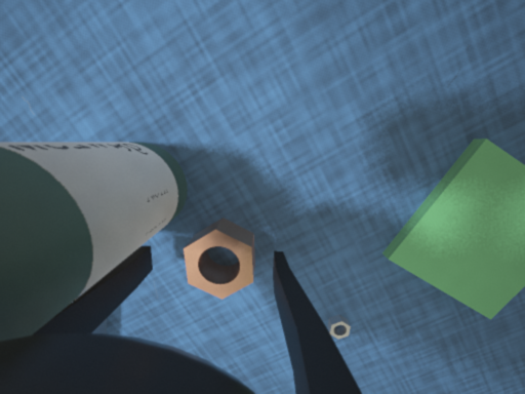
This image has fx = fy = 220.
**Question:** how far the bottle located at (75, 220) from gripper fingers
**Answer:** about 7.9 cm

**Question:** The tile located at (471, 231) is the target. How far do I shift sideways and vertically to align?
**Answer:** 15.3 cm right, 1.5 cm up

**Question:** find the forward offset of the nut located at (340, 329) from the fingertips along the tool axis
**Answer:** about 1.5 cm

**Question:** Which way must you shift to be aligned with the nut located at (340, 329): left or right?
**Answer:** right

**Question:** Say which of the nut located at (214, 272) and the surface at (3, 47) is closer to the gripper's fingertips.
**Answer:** the nut located at (214, 272)

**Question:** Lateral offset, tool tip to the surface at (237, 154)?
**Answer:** 1.4 cm right

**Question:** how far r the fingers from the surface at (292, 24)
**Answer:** about 13.5 cm

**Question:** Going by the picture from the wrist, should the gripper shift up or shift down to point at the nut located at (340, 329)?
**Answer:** down

